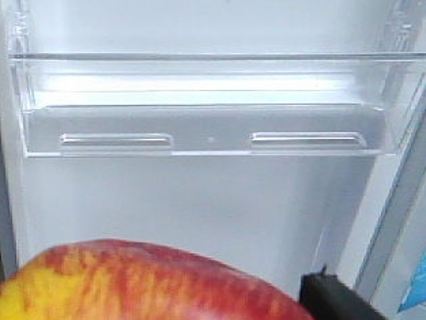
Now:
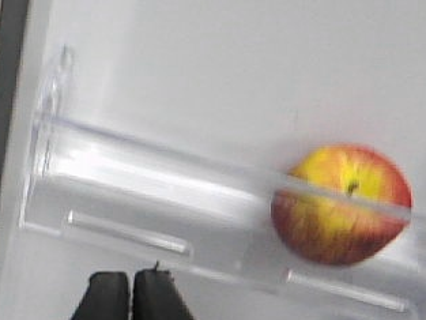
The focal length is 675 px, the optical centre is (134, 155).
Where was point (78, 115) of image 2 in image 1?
[46, 48]
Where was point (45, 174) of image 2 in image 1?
[34, 109]
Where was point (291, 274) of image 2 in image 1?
[256, 135]
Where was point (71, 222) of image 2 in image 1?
[66, 142]
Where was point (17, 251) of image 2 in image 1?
[29, 181]
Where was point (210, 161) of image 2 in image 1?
[168, 59]
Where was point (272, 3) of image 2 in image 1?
out of view
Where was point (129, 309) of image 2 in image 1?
on the gripper
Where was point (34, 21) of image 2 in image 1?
out of view
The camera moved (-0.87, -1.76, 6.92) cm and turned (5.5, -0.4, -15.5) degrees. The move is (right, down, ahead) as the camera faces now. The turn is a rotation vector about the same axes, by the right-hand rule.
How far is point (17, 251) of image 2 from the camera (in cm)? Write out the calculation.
Match in image 1: (29, 181)
Lens distortion: small
With the camera's turn undone = (29, 181) rotated by (-5.5, 0.4, 15.5) degrees = (21, 217)
Disparity in y = 217 - 251 = -34 px
Pixels from centre = 217 - 155 = 62 px
Depth = (focal length × move down - pixels from centre × move ahead) / disparity = (675 × (-1.76) - 62 × 6.92) / (-34) = (-1188 - 429.04) / (-34) = -1617.04 / (-34) = 47.6 cm
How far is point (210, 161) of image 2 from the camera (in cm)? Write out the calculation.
Match in image 1: (168, 59)
Lens distortion: small
With the camera's turn undone = (168, 59) rotated by (-5.5, 0.4, 15.5) degrees = (188, 137)
Disparity in y = 137 - 161 = -24 px
Pixels from centre = 137 - 155 = -18 px
Depth = (focal length × move down - pixels from centre × move ahead) / disparity = (675 × (-1.76) - (-18) × 6.92) / (-24) = (-1188 - (-124.56)) / (-24) = -1063.44 / (-24) = 44.3 cm
